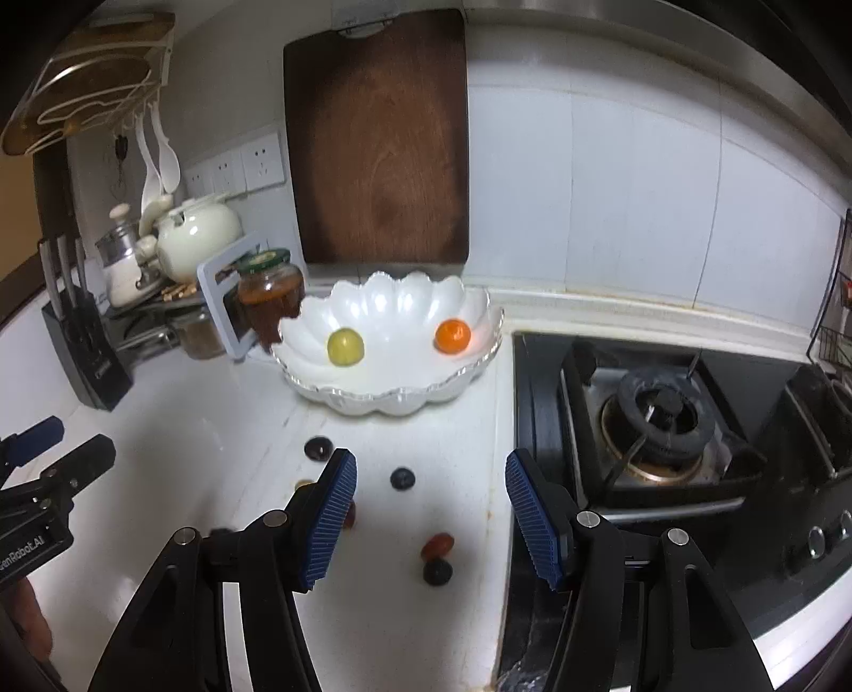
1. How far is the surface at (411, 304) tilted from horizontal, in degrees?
48 deg
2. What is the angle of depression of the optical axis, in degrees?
34 deg
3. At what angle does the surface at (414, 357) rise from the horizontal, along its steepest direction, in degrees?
1 deg
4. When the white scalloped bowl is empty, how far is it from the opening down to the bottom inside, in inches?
2.4 inches
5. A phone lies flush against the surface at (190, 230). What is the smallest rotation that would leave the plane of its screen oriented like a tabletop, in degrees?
78 deg
